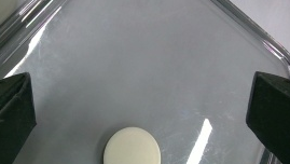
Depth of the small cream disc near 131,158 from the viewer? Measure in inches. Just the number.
5.4
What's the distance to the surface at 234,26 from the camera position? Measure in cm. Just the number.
20.3
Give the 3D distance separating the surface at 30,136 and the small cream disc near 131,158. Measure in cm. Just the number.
5.7
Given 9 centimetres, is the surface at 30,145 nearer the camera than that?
no
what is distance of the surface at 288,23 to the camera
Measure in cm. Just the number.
23.6
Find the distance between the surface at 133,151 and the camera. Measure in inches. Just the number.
5.4
